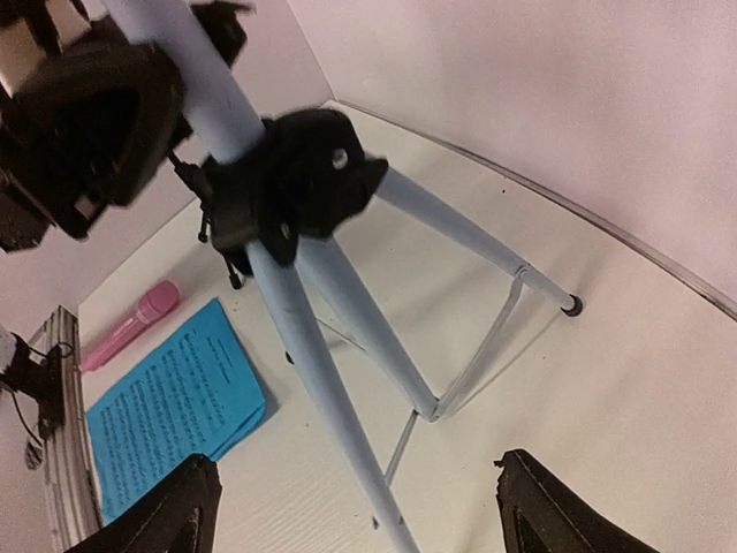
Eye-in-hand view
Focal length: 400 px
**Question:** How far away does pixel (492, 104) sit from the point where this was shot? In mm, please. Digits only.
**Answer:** 430

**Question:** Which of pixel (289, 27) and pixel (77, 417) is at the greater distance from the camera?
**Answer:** pixel (289, 27)

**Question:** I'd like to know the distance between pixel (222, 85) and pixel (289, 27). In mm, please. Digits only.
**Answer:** 719

